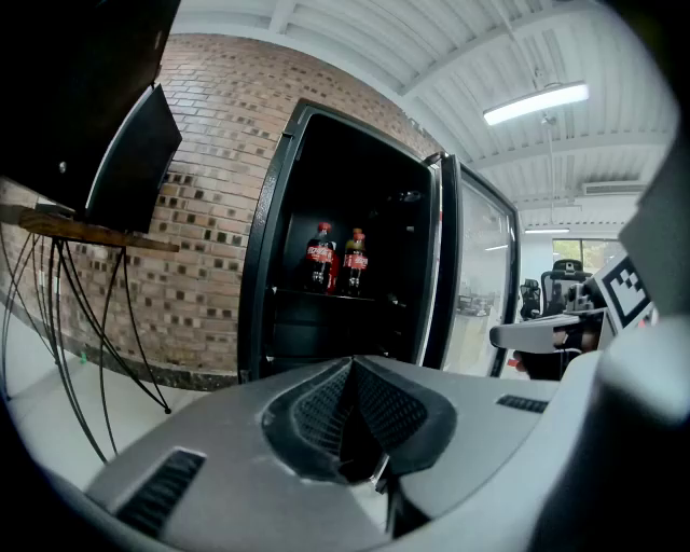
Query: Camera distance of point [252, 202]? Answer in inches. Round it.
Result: 30 in.
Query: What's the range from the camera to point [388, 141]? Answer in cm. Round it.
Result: 31 cm.
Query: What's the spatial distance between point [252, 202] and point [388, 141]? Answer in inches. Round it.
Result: 30 in.
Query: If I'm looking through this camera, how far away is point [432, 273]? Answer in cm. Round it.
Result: 36 cm.
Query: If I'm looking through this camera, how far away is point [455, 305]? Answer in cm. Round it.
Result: 30 cm.
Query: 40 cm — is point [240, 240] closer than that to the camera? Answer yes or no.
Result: No.
